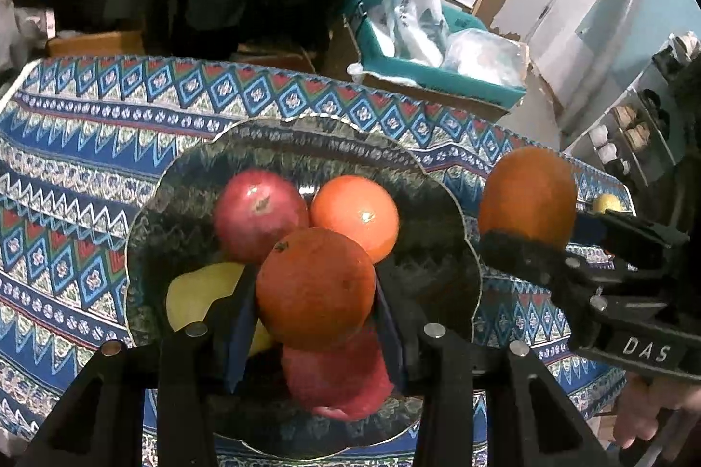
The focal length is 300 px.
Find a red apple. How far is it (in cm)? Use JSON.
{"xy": [260, 214], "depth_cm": 18.2}
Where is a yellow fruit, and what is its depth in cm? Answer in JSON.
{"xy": [200, 296], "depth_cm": 15.2}
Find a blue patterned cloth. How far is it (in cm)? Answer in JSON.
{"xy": [74, 142], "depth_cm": 22.8}
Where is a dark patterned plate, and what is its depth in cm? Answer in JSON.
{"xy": [171, 219], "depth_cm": 22.5}
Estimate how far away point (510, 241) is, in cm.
10.7
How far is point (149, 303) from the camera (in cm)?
16.9
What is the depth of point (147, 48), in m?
0.565
